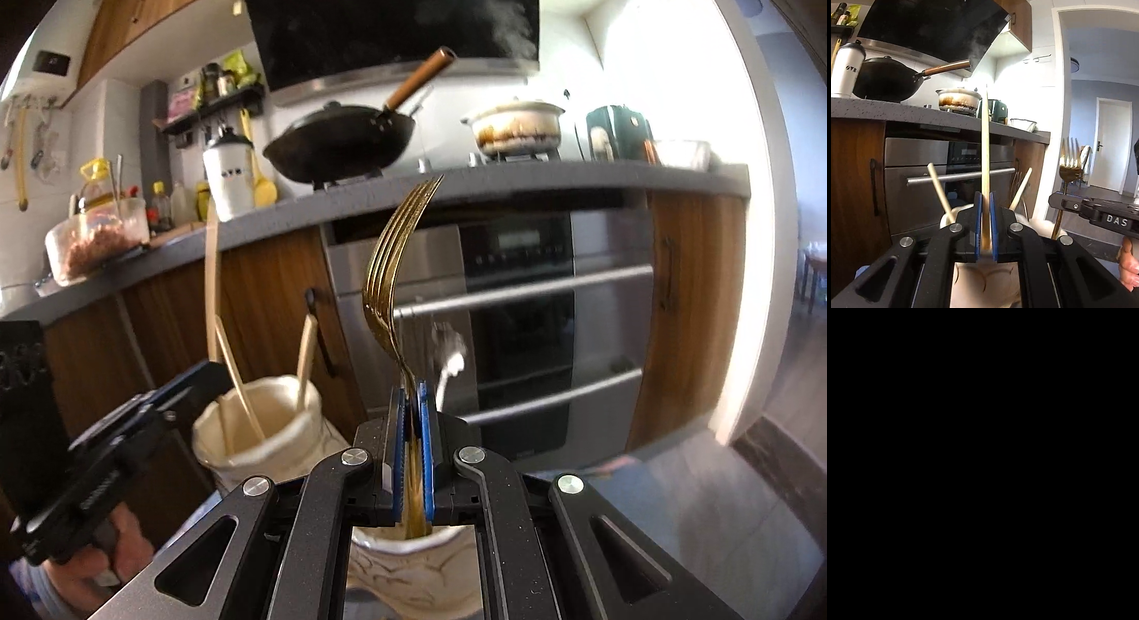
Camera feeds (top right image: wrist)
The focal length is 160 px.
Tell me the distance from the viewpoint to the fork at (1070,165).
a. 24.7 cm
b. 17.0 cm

b.

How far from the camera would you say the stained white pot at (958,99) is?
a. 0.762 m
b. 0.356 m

a.

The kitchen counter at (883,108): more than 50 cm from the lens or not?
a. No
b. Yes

a.

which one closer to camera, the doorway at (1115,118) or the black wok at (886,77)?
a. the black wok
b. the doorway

a.

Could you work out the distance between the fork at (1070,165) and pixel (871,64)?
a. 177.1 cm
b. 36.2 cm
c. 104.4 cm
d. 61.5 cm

d.

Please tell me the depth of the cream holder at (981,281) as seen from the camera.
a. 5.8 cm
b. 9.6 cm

b.

